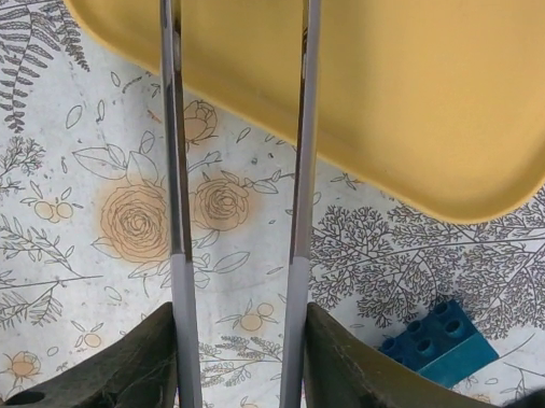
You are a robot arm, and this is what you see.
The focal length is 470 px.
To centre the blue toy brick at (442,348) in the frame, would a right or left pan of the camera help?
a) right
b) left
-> a
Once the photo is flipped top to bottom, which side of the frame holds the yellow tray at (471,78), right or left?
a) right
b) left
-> a
